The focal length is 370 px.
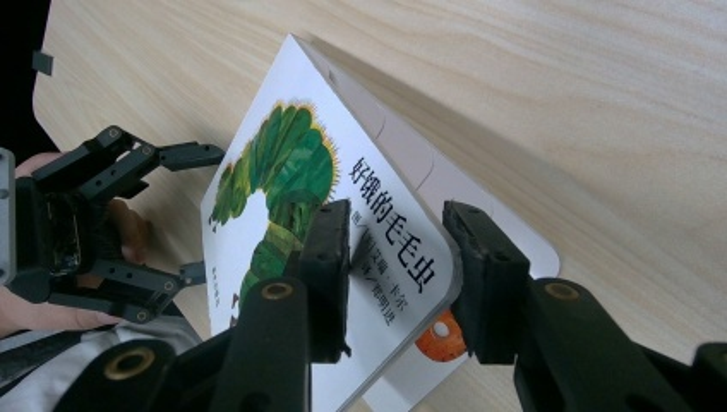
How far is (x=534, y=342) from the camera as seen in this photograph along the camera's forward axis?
2.68 inches

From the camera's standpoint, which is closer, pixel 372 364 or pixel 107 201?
pixel 372 364

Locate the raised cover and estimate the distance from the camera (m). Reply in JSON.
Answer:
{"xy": [283, 181], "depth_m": 0.173}

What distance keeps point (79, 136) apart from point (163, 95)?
144mm

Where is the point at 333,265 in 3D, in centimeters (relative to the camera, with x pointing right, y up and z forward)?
(-0.6, -1.2, 7.4)

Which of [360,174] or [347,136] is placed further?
[347,136]

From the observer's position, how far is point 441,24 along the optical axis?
0.585 ft

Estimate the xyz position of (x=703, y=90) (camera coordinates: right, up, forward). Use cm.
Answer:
(12.1, 4.1, 13.1)

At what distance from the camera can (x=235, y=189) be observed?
210 mm

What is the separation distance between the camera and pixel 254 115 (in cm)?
21.2

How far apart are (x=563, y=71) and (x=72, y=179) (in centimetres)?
26.7

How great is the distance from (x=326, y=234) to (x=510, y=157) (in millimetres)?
113

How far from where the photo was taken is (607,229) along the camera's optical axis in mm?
148

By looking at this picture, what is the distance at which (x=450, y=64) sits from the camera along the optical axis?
0.582ft

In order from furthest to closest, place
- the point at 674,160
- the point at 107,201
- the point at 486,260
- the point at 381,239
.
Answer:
the point at 107,201
the point at 674,160
the point at 381,239
the point at 486,260

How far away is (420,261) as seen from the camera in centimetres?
8.9

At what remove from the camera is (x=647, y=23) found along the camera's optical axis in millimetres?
138
